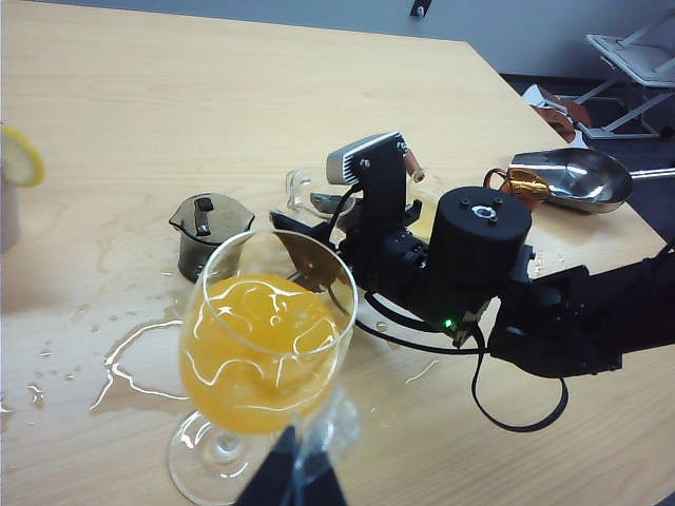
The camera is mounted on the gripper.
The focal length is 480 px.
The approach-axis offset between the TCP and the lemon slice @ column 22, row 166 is 24.6 centimetres.
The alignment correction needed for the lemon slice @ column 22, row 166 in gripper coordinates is 21.2 centimetres to the left and 2.6 centimetres down.
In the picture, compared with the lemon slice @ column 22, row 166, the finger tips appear lower.
